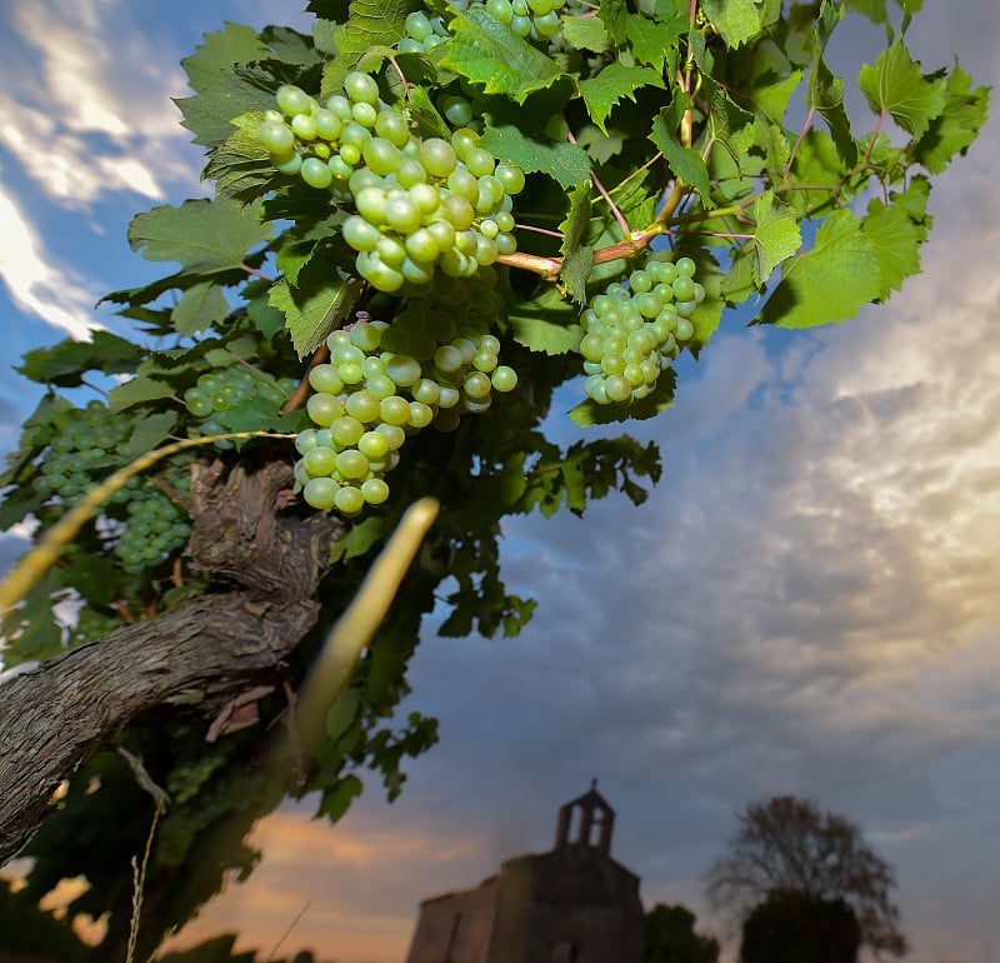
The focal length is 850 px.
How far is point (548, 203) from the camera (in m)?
0.44
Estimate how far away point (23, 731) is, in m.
0.48
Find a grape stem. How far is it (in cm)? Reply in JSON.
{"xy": [605, 195], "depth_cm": 39.7}
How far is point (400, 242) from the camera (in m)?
0.32
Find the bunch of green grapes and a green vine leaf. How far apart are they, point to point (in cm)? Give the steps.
Bunch of green grapes: at (396, 184), depth ≈ 32.0 cm
Green vine leaf: at (199, 235), depth ≈ 58.5 cm
Difference in the image plane ≈ 17.7 cm
Depth difference = 58.5 - 32.0 = 26.5 cm
Total distance = √(difference in the image plane² + depth difference²) = √(17.7² + 26.5²) = 31.9 cm
